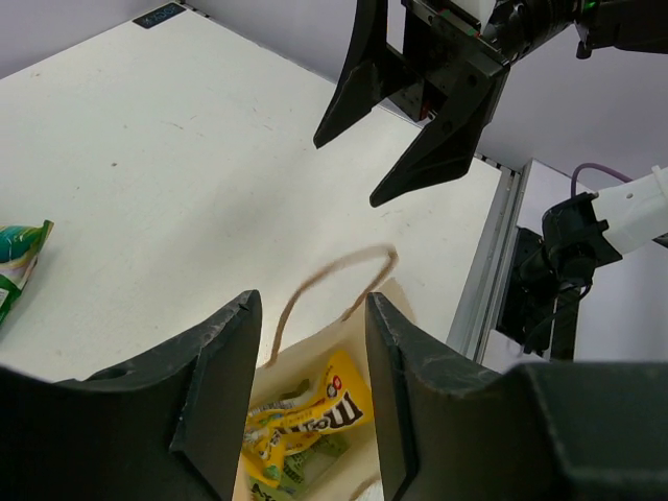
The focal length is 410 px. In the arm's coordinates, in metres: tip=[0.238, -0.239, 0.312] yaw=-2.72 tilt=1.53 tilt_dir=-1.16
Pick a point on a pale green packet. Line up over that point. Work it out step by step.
Pale green packet: at (22, 242)
Going straight down, the gripper lands at: (247, 457)
Gap right in the image ≈ -0.240 m
Gap up in the image ≈ 0.166 m
Image right, in the arm's axes = (cos(yaw), sin(yaw)) = (cos(-2.72), sin(-2.72)) = (-0.912, -0.409)
Image up, in the arm's axes = (-sin(yaw), cos(yaw)) = (0.409, -0.912)
Move = gap right × image right + gap up × image up = -0.240 × (-0.912, -0.409) + 0.166 × (0.409, -0.912) = (0.287, -0.053) m
Goal = tip + move = (0.238, -0.239) + (0.287, -0.053) = (0.525, -0.292) m
Distance to move = √(0.287² + (-0.053)²) = 0.292 m
Lined up already (within 0.02 m)? 0.292 ≥ 0.02, so no
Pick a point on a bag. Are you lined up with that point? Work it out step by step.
Bag: at (288, 362)
Going straight down, the gripper lands at: (247, 457)
Gap right in the image ≈ 0.008 m
Gap up in the image ≈ 0.020 m
Image right, in the arm's axes = (cos(yaw), sin(yaw)) = (cos(-2.72), sin(-2.72)) = (-0.912, -0.409)
Image up, in the arm's axes = (-sin(yaw), cos(yaw)) = (0.409, -0.912)
Move = gap right × image right + gap up × image up = 0.008 × (-0.912, -0.409) + 0.020 × (0.409, -0.912) = (0.001, -0.022) m
Goal = tip + move = (0.238, -0.239) + (0.001, -0.022) = (0.239, -0.261) m
Distance to move = √(0.001² + (-0.022)²) = 0.022 m
Lined up (within 0.02 m)? 0.022 ≥ 0.02, so no
